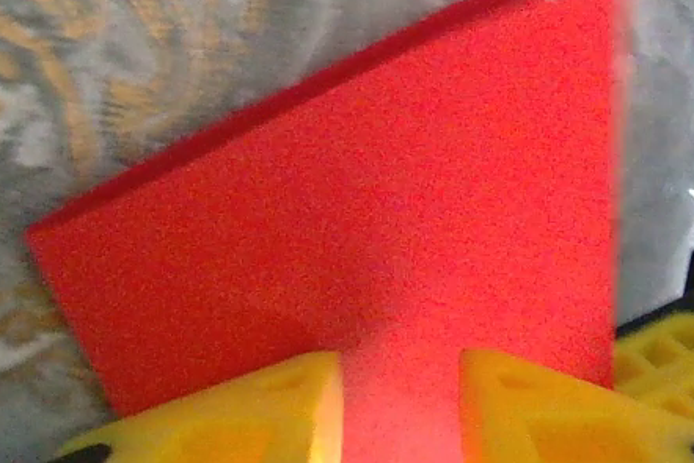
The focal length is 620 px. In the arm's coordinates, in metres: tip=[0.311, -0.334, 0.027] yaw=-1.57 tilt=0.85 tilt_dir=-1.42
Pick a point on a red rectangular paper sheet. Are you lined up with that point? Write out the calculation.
Red rectangular paper sheet: pixel (407, 211)
Going straight down, the gripper lands at: (375, 371)
Error right in the picture ≈ 0.005 m
Error up in the picture ≈ 0.026 m
Picture right, in the arm's axes = (cos(yaw), sin(yaw)) = (cos(-1.57), sin(-1.57)) = (0.001, -1.000)
Picture up, in the arm's axes = (-sin(yaw), cos(yaw)) = (1.000, 0.001)
Move = error right · picture right + error up · picture up = 0.005 · (0.001, -1.000) + 0.026 · (1.000, 0.001) = (0.026, -0.005) m
Goal = tip + move = (0.311, -0.334) + (0.026, -0.005) = (0.337, -0.339) m
Distance to move = √(0.026² + (-0.005)²) = 0.026 m
Lined up (within 0.02 m)? 0.026 ≥ 0.02, so no
